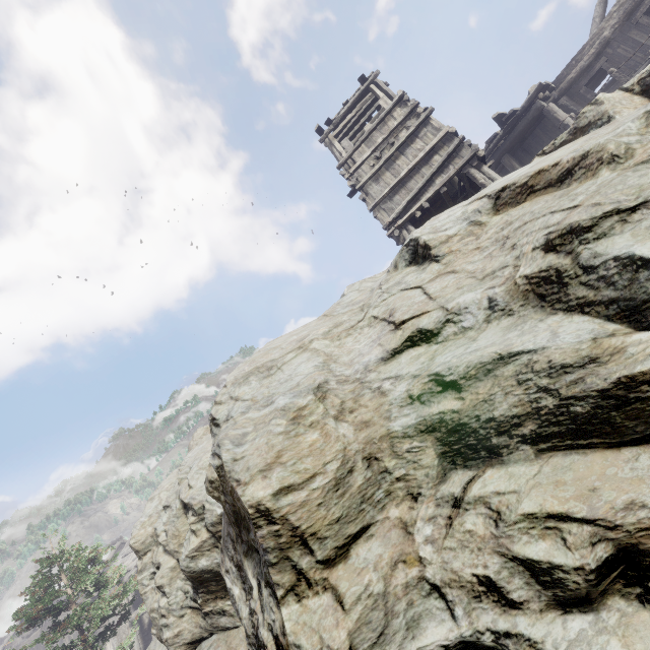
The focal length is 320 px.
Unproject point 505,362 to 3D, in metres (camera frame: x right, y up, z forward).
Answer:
(1.24, -0.26, 2.24)

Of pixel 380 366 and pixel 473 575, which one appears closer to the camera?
pixel 473 575

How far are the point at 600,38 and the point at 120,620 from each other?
31608mm

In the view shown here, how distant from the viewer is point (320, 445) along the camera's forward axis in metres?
2.58

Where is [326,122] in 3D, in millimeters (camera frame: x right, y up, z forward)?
(61, 8119, 13023)

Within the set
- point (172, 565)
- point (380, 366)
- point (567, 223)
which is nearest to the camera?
point (567, 223)

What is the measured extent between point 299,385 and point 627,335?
8.19 ft

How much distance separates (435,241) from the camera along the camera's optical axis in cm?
387

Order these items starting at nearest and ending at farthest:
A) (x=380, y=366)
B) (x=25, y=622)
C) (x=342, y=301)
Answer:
(x=380, y=366), (x=342, y=301), (x=25, y=622)

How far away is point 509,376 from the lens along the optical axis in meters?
2.22

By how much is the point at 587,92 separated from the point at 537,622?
19512mm

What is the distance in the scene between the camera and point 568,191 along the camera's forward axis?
9.64 feet

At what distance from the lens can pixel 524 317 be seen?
2611mm

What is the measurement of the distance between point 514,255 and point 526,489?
1.89m

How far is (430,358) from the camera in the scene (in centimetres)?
284

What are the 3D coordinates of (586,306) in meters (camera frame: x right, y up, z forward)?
(1.88, 0.14, 2.34)

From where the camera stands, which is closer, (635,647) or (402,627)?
(635,647)

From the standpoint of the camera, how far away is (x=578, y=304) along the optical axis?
2.38 meters

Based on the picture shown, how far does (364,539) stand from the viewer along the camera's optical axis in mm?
2363

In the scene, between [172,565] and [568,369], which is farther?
[172,565]

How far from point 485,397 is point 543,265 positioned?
115cm

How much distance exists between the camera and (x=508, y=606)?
1926mm

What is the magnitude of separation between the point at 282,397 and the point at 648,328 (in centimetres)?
270
